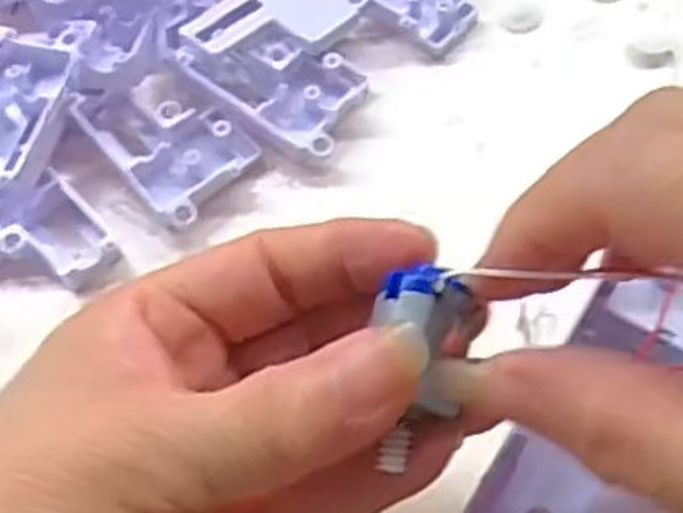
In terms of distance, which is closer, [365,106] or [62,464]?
[62,464]

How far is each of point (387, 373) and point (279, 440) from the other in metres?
0.02

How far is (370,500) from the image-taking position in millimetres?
186

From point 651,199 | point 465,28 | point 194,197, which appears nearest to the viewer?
point 651,199

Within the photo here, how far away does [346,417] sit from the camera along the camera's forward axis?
16.7 cm

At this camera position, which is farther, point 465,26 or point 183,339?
point 465,26

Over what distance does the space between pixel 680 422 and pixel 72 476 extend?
0.323 ft

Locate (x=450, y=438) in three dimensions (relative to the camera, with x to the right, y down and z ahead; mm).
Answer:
(21, 35, 185)

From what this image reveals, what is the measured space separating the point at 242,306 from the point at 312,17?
130 millimetres

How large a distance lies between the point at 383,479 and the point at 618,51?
179 millimetres

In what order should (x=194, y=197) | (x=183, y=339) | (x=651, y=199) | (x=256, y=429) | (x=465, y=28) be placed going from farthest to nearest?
1. (x=465, y=28)
2. (x=194, y=197)
3. (x=183, y=339)
4. (x=256, y=429)
5. (x=651, y=199)

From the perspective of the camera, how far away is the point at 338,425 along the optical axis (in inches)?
6.60

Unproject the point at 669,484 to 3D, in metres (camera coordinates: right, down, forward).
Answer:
(0.051, 0.036, 0.150)

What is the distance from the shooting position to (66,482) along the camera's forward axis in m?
0.16

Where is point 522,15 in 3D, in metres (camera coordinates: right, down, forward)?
(0.059, -0.079, 0.312)

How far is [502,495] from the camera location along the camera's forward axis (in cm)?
21.1

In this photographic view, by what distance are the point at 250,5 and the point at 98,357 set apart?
0.15 m

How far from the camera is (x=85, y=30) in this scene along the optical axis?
30.0cm

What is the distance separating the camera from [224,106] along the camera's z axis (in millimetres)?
292

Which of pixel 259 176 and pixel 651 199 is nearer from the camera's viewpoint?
pixel 651 199

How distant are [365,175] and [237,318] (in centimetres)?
10.1

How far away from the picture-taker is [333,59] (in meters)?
0.29

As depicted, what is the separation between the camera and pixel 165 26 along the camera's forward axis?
0.30 meters
